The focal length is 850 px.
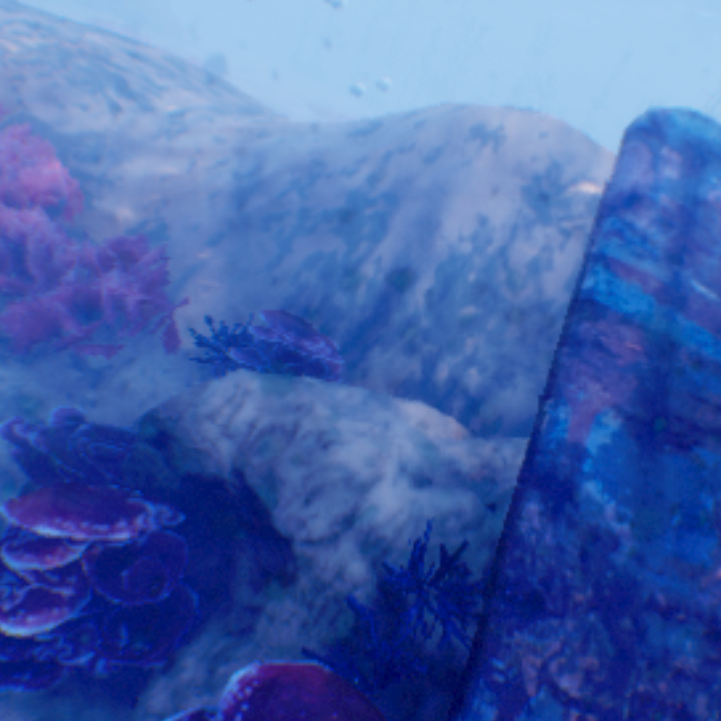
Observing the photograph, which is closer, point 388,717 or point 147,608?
point 388,717

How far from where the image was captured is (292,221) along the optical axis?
29.2ft

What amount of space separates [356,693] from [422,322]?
4.36 m

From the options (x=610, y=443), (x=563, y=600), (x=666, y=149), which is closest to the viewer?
(x=563, y=600)

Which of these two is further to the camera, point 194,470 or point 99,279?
point 99,279

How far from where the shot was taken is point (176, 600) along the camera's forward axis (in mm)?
5717

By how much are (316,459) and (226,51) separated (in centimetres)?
4470

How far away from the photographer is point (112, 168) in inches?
384

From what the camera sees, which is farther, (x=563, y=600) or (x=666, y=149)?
(x=666, y=149)

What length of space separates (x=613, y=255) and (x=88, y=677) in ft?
13.7

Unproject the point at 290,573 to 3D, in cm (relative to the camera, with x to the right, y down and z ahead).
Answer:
(-39, 131, 530)

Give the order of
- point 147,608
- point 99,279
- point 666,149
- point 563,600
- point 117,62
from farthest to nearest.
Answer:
point 117,62 > point 99,279 > point 666,149 > point 147,608 > point 563,600

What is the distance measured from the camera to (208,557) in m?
5.87

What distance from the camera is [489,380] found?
7640 mm

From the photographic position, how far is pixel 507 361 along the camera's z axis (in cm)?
771

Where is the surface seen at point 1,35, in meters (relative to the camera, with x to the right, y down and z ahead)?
(-4.34, -4.01, 11.00)

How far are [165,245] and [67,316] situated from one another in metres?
1.23

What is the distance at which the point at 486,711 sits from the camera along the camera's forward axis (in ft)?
12.5

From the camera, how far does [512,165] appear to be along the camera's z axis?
347 inches

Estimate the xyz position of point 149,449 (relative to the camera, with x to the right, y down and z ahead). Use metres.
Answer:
(-1.39, 0.61, 6.02)

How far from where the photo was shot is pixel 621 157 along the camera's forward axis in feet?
19.3

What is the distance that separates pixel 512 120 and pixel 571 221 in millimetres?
1567

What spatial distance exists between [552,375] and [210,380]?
95.7 inches
